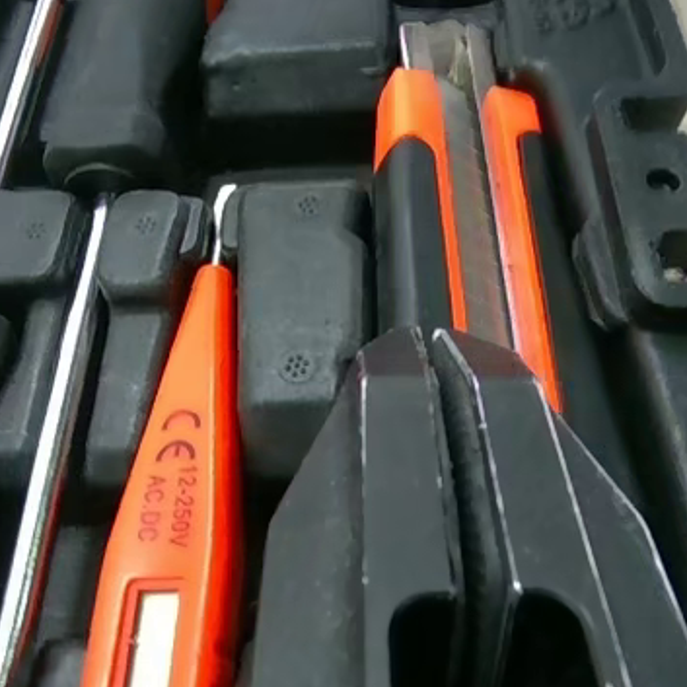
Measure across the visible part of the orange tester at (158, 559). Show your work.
Real span ≈ 1.8 cm
Endpoints: (105, 550), (241, 574)
Apparent span = sqrt((241 - 105)^2 + (574 - 550)^2) = 138 px
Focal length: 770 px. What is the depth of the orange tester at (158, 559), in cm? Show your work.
Depth = focal length * real span / apparent span = 770 * 1.8 / 138 = 10.0 cm
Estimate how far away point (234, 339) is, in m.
0.116
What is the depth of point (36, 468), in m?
0.109
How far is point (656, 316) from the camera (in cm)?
10.5
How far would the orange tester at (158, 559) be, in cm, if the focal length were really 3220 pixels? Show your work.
Depth = focal length * real span / apparent span = 3220 * 1.8 / 138 = 42.0 cm
